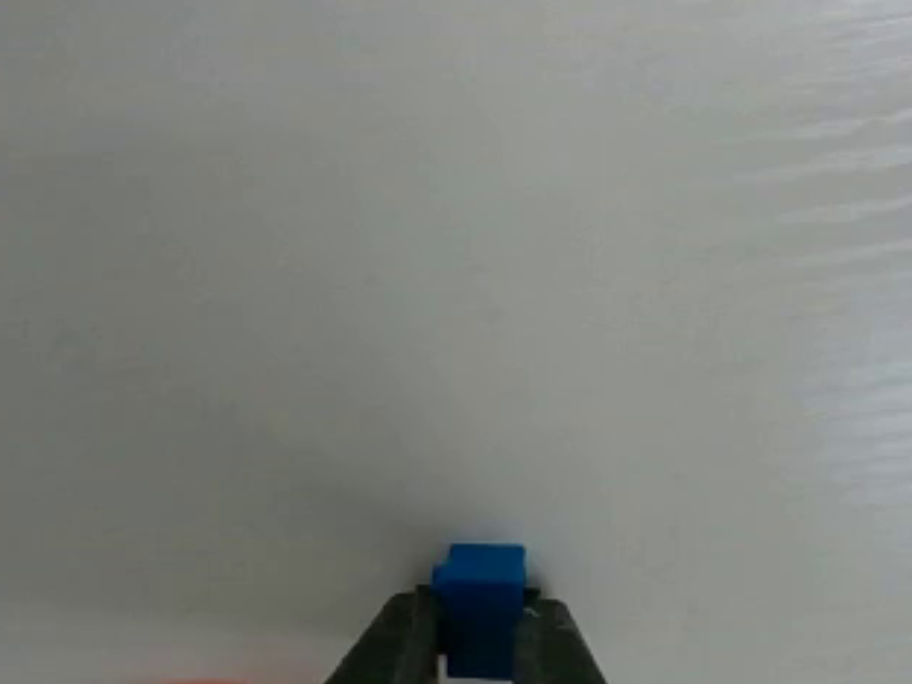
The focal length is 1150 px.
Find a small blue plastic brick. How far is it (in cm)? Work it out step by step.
Position in the image: (480, 574)
Edge pixels: (479, 545), (479, 676)
Size in pixels = 676 - 545 = 131 px
Physical size ≈ 1.7 cm
Distance from the camera = focal length × physical size / size in pixels = 1150 × 1.7 / 131 = 14.9 cm
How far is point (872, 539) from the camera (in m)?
0.143
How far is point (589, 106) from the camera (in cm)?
11.7
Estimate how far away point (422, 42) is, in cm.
11.4
